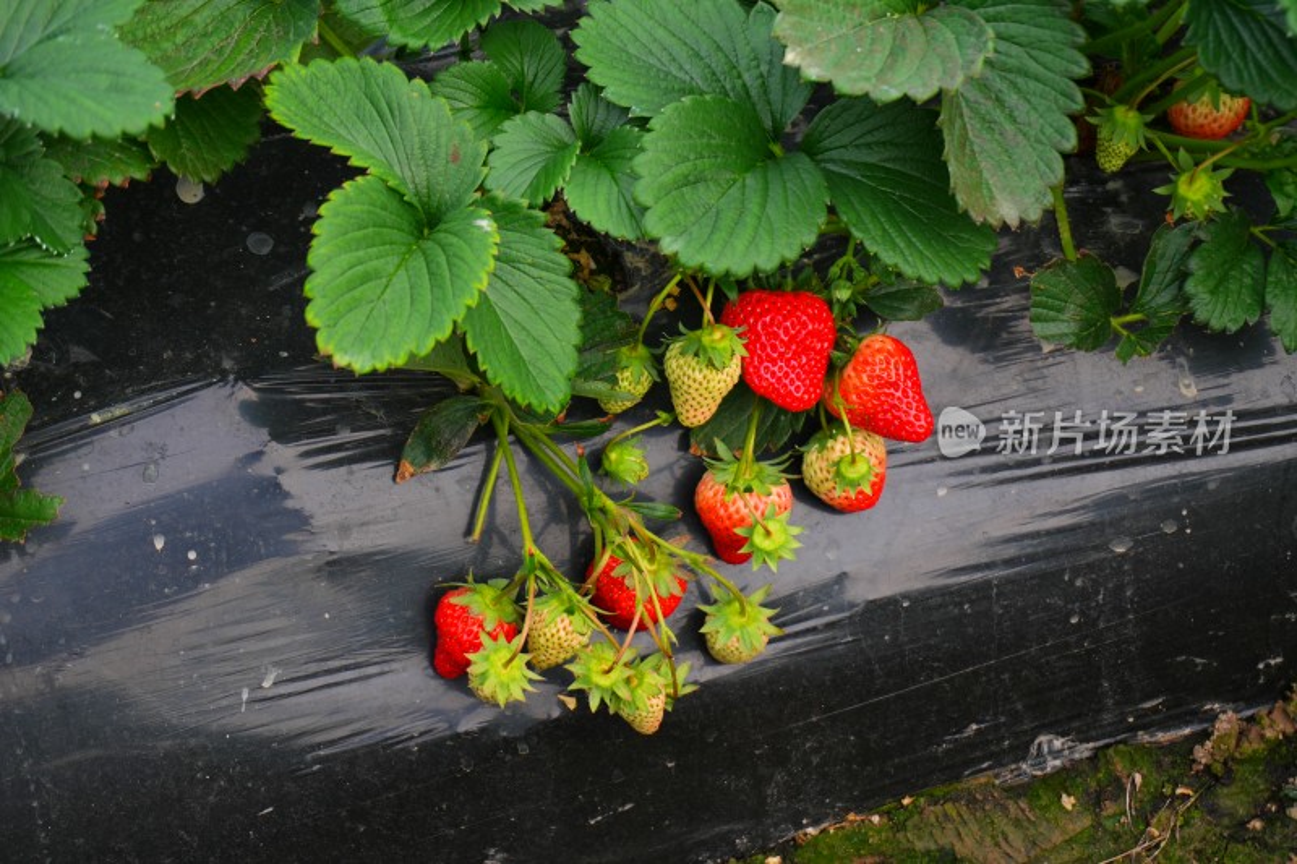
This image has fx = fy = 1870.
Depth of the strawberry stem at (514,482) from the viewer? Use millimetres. 554 millimetres
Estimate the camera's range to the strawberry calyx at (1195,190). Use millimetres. 579 millimetres
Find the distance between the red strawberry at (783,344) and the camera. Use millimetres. 548 millimetres
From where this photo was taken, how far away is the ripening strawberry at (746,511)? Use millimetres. 557 millimetres
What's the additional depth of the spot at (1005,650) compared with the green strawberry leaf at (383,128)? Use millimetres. 107 millimetres
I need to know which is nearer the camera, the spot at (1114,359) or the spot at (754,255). The spot at (754,255)
